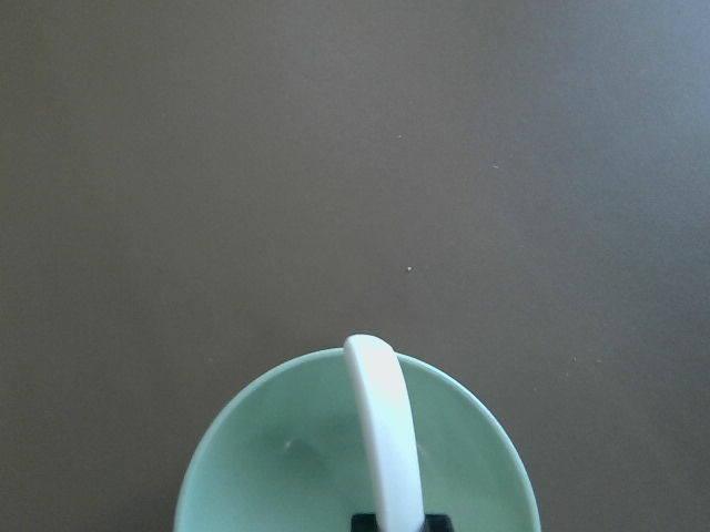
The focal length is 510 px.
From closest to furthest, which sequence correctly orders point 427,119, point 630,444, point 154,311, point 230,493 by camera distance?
point 230,493 → point 630,444 → point 154,311 → point 427,119

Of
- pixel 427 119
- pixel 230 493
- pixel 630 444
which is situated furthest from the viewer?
pixel 427 119

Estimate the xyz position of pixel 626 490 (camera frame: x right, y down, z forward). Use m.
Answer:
(0.124, 0.104, 0.235)

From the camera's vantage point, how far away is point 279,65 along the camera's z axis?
30.9 centimetres

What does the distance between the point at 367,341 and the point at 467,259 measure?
0.135m

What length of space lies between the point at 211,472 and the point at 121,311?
11.1 centimetres

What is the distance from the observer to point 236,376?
0.258 m

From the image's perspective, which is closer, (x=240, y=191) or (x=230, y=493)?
(x=230, y=493)

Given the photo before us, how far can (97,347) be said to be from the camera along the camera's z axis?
26.6 cm

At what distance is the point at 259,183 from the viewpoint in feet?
0.945

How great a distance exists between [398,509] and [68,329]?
21.5 centimetres

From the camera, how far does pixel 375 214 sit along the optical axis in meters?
0.280

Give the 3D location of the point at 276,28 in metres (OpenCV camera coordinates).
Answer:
(-0.049, -0.146, 0.317)

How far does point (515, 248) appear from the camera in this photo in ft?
0.887

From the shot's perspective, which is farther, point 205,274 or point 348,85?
point 348,85

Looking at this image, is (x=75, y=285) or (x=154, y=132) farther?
(x=154, y=132)

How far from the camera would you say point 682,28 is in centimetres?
30.4

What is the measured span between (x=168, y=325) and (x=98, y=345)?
0.037 metres

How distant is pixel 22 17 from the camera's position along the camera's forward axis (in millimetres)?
329

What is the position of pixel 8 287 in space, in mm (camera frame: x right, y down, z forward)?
(-189, 13, 277)

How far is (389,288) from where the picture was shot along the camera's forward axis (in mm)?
267

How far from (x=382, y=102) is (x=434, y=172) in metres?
0.054

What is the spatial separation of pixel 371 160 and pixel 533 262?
4.09 inches
